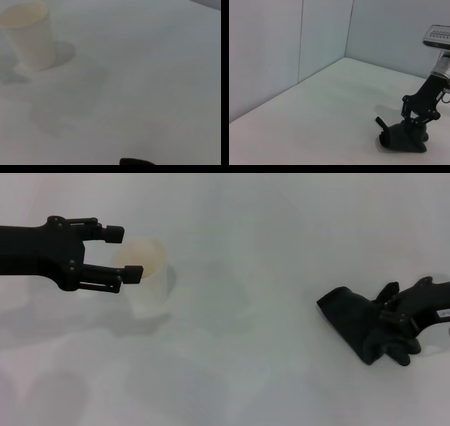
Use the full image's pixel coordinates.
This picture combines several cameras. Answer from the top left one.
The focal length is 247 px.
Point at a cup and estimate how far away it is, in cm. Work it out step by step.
Position in the image: (29, 34)
Edge pixels: (10, 42), (51, 31)
Size in pixels = √((51 − 10)² + (42 − 31)²) = 42 px
True size ≈ 6.1 cm
Distance = focal length × true size ÷ size in pixels = 247 × 6.1 ÷ 42 = 35.9 cm
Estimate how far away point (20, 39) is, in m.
0.34
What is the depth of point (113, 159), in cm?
26.3
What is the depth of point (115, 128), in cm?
29.2
